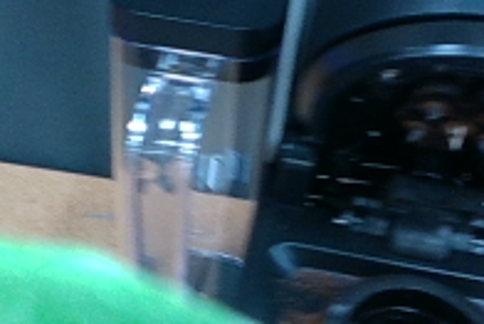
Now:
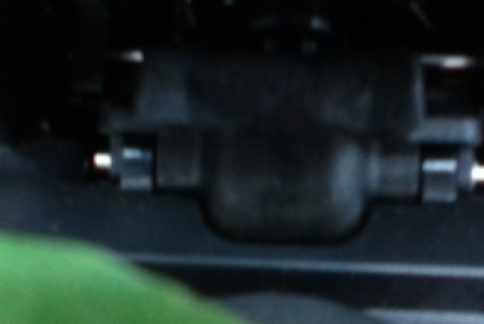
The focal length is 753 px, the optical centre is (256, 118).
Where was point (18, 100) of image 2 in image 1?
[309, 190]
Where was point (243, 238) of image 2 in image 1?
[401, 256]
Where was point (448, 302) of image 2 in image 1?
[478, 293]
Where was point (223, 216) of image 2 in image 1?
[394, 246]
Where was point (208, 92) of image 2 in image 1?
[413, 192]
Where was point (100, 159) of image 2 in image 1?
[338, 219]
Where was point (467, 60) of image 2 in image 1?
out of view
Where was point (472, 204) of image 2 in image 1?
out of view
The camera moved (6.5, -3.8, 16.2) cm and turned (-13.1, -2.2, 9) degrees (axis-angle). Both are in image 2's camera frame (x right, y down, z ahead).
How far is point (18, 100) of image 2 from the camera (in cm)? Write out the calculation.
In image 1: (309, 190)
Lens distortion: small
With the camera's turn undone = (309, 190) rotated by (13.1, 2.2, -9) degrees = (336, 6)
Parallax in x = 336 - 18 = 318 px
Pixels from centre = 336 - 256 = 80 px
Depth = (focal length · move right - pixels from centre · move ahead) / parallax = (753 · 6.5 - 80 · 16.2) / 318 = (4894.5 - 1296) / 318 = 3598.5 / 318 = 11.3 cm
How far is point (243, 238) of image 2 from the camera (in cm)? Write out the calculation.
In image 1: (401, 256)
Lens distortion: small
With the camera's turn undone = (401, 256) rotated by (13.1, 2.2, -9) degrees = (436, 57)
Parallax in x = 436 - 243 = 193 px
Pixels from centre = 436 - 256 = 180 px
Depth = (focal length · move right - pixels from centre · move ahead) / parallax = (753 · 6.5 - 180 · 16.2) / 193 = (4894.5 - 2916) / 193 = 1978.5 / 193 = 10.3 cm
